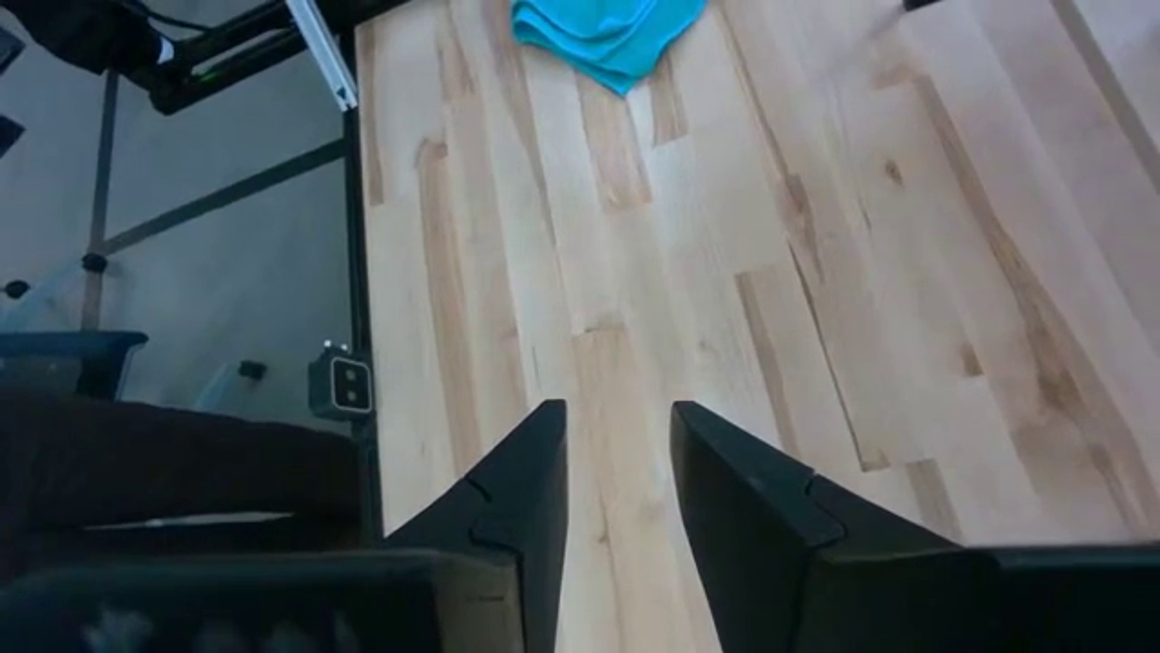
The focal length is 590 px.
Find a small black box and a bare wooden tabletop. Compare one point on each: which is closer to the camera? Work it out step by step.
Small black box: at (345, 383), depth ≈ 48.2 cm
Bare wooden tabletop: at (762, 272), depth ≈ 43.7 cm
Comparison: 43.7 < 48.2
Answer: bare wooden tabletop
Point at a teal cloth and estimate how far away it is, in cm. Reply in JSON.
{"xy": [604, 29], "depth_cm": 52.3}
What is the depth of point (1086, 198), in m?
0.38
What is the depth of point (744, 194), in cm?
45.7
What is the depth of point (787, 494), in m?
0.07
